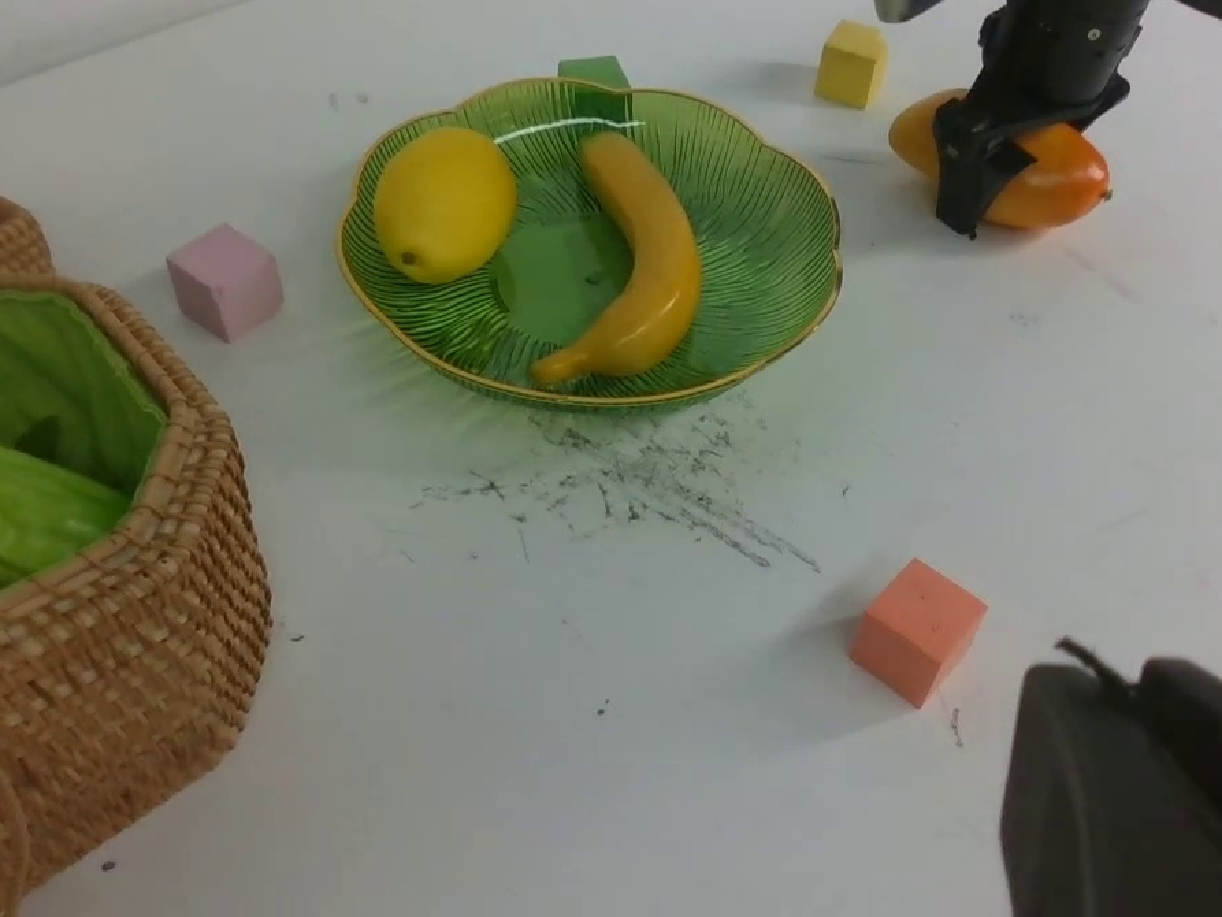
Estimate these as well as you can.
- Seen from the camera, which direction should I sweep my arm to get from the banana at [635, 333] over to the lemon: left or right?
- left
- If you widened the canvas to add room next to the banana on the side away from the lemon, which edge would you extend, right or left?
- right
